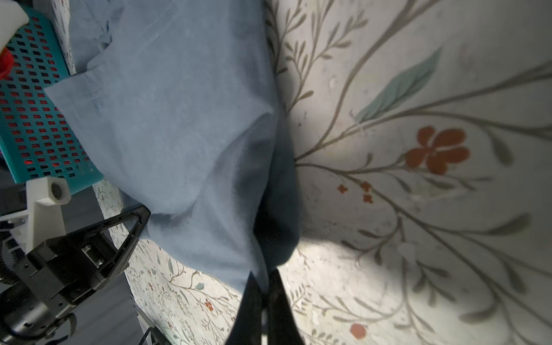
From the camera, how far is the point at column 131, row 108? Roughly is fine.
About 16 centimetres
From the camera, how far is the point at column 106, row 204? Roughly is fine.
About 45 centimetres
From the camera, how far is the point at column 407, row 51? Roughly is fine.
About 6 centimetres
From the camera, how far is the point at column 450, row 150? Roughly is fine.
About 6 centimetres
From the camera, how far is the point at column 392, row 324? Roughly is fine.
About 9 centimetres
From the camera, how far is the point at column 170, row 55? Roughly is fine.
About 11 centimetres
